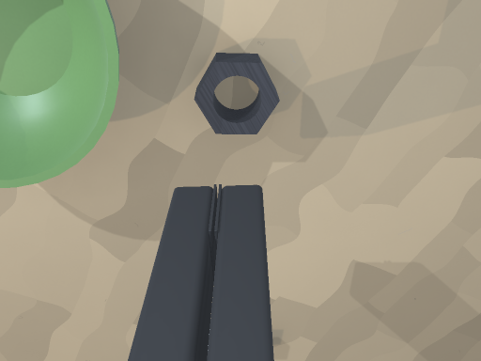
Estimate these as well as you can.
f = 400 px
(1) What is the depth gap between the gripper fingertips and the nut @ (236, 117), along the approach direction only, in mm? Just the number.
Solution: 38
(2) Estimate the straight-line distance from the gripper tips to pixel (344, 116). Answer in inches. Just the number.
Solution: 2.7
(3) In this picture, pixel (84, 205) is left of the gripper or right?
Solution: left
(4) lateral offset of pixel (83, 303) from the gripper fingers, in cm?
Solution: 7.4 left
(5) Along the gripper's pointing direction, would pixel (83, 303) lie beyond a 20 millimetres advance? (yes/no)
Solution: Yes.
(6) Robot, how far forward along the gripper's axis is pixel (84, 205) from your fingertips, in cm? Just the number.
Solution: 4.2
